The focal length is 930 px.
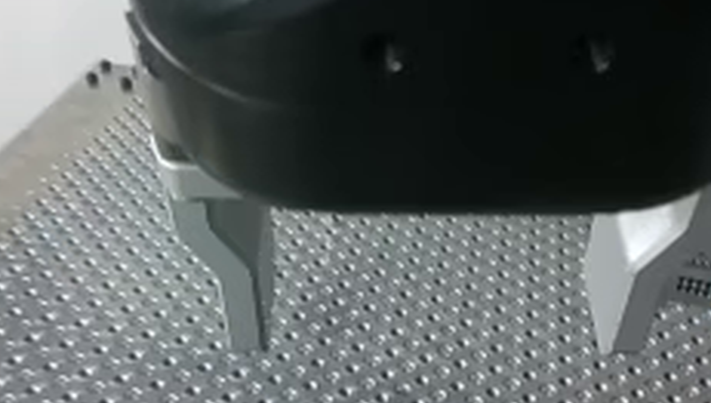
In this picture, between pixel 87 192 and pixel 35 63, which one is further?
pixel 35 63

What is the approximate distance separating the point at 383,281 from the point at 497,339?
86 mm

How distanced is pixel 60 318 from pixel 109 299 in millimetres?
32

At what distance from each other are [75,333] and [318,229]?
0.187 m

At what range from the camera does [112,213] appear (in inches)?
25.51

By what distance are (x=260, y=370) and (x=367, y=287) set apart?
0.343ft

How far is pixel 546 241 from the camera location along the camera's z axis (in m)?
0.654

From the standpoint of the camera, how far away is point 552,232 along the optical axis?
0.666 meters

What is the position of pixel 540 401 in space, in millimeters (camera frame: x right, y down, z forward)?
(102, 111, 509)

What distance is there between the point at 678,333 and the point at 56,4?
1086 millimetres

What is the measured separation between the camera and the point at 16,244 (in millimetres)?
607

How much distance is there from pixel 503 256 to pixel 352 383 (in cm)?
17.2

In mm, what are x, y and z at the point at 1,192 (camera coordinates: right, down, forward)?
(-247, -6, 662)

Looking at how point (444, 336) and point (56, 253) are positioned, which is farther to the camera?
point (56, 253)

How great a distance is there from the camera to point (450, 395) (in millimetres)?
508

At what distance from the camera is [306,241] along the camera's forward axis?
63.3cm

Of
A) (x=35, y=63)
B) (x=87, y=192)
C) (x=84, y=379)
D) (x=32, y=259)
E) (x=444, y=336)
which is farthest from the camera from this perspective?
(x=35, y=63)

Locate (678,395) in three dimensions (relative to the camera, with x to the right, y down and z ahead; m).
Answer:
(0.183, 0.109, 0.520)

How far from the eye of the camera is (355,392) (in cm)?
50.5

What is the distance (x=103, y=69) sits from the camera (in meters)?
0.858

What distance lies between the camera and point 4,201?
65.1 centimetres

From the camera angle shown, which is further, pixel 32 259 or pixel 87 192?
pixel 87 192

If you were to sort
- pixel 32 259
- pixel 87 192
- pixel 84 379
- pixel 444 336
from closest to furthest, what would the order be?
pixel 84 379
pixel 444 336
pixel 32 259
pixel 87 192
